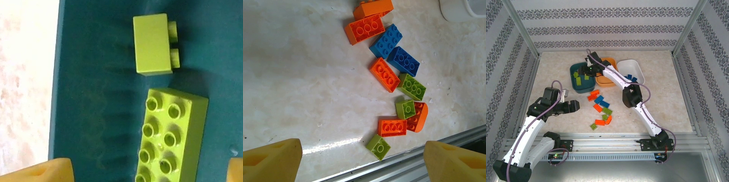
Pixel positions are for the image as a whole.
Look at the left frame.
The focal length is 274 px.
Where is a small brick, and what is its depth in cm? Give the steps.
Pixel: (154, 43)
Endpoints: (153, 14), (158, 74)
Apparent size = sqrt((158 - 153)**2 + (74 - 14)**2) = 60 px
Actual size ~ 3.3 cm
Distance from the camera = focal length * actual size / apparent size = 274 * 3.3 / 60 = 15.1 cm
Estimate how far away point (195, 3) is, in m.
0.167
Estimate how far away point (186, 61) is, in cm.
17.2
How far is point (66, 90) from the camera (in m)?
0.156
